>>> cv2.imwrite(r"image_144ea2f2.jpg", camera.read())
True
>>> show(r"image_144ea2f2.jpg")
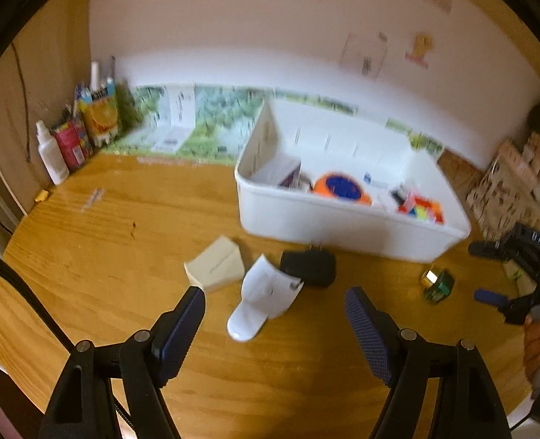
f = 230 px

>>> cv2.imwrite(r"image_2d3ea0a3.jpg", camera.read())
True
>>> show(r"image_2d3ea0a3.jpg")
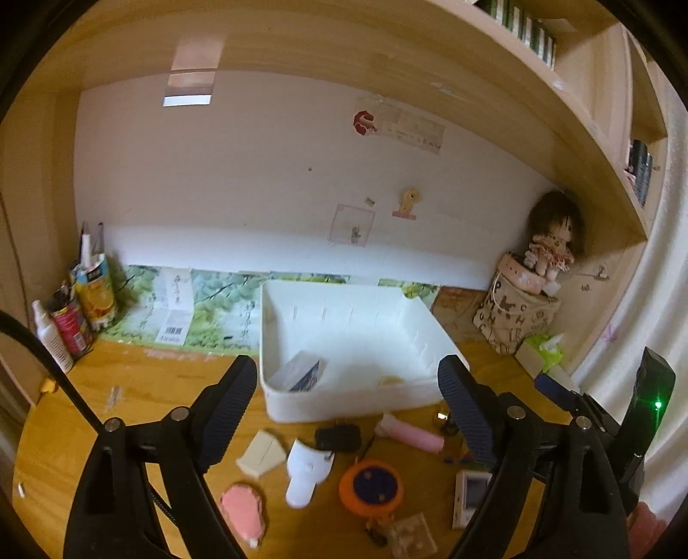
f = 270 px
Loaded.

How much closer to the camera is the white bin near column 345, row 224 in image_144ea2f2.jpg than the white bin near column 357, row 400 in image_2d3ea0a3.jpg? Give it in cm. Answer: 9.1 centimetres
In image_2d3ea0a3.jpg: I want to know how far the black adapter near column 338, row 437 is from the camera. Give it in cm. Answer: 30.0 centimetres
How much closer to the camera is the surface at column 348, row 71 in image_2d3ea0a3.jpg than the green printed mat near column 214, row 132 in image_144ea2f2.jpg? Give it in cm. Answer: 13.2 centimetres
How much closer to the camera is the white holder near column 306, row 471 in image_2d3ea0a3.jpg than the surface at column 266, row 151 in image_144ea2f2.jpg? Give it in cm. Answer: 12.8 centimetres
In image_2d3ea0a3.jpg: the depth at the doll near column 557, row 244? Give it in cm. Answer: 47.9 centimetres
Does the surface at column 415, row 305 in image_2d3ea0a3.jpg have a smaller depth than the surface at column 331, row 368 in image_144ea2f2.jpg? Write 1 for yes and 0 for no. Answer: 0
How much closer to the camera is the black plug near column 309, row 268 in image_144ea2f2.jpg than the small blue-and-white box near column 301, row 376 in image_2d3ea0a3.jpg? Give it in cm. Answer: 10.8 centimetres
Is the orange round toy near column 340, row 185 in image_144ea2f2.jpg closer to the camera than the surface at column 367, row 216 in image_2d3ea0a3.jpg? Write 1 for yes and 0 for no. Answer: 1
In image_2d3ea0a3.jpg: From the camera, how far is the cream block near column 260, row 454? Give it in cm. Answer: 25.4 centimetres
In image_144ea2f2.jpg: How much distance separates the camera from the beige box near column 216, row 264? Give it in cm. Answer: 21.1 centimetres
